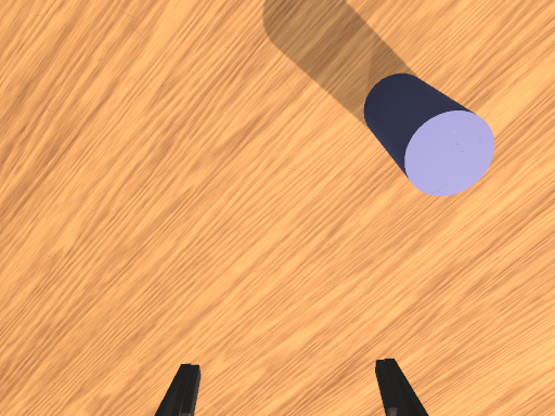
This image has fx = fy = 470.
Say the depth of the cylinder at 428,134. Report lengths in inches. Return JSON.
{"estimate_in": 7.3}
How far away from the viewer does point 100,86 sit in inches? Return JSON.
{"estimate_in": 9.4}
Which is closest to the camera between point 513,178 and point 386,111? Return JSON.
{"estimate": "point 386,111"}
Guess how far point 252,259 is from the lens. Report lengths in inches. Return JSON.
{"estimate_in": 11.5}
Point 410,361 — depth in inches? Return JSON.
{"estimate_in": 13.5}
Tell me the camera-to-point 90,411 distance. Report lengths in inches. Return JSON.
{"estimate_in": 13.5}
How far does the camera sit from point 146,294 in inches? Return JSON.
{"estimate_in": 11.8}
